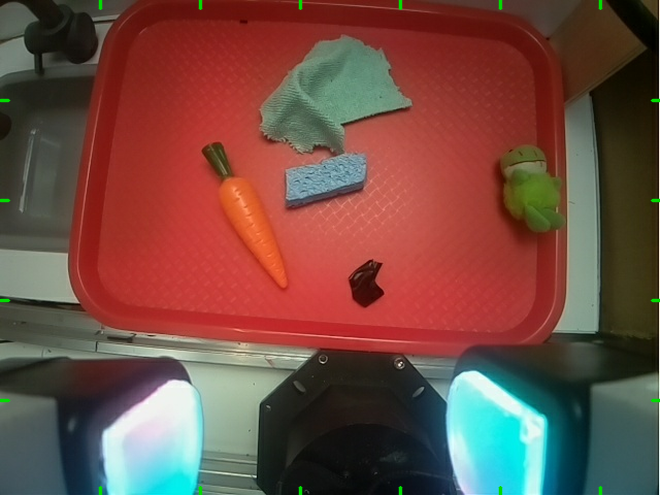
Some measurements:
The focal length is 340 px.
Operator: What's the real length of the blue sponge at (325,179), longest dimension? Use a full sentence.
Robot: Along its longest axis, the blue sponge at (325,179) measures 6.6cm.
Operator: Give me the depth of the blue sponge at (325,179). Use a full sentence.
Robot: In this image, the depth of the blue sponge at (325,179) is roughly 27.0cm.
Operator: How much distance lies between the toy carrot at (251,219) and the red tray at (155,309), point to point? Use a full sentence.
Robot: The toy carrot at (251,219) and the red tray at (155,309) sit about 11.1cm from each other.
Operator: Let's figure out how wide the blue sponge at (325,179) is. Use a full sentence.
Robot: The real width of the blue sponge at (325,179) is roughly 2.9cm.
